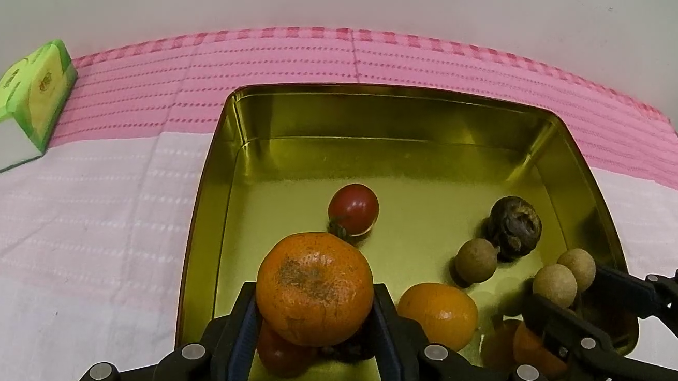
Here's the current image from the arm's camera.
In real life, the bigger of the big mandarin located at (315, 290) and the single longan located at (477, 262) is the big mandarin.
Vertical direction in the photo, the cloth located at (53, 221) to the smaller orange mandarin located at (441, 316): down.
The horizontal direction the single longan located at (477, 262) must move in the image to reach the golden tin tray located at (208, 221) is left.
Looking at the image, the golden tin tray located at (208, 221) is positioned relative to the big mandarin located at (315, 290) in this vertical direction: up.
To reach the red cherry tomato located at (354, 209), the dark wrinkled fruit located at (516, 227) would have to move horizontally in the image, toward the left.
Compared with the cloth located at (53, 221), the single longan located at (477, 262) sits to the right in the photo.
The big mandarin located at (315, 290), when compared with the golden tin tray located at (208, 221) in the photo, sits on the right.
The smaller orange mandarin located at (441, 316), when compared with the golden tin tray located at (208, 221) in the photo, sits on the right.
